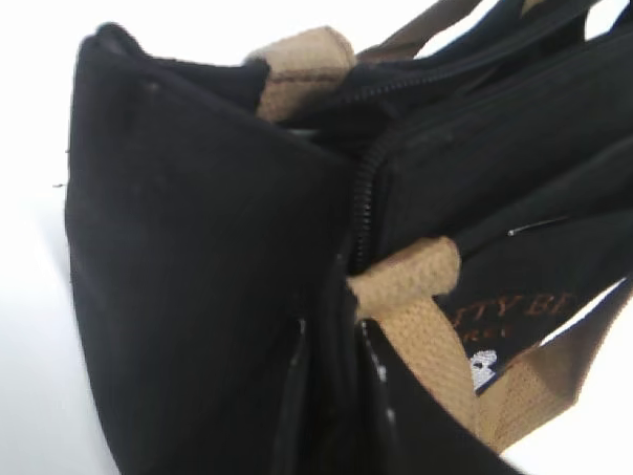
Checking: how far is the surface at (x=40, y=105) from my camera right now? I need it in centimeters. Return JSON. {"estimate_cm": 29.8}
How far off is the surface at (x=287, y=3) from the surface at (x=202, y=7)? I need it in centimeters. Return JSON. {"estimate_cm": 6.1}
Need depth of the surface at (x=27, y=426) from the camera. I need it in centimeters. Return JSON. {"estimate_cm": 22.9}
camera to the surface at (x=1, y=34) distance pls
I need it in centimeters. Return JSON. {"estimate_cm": 31.4}
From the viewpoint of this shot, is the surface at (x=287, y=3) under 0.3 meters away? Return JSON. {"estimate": false}
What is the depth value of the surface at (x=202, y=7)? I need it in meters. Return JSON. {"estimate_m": 0.355}
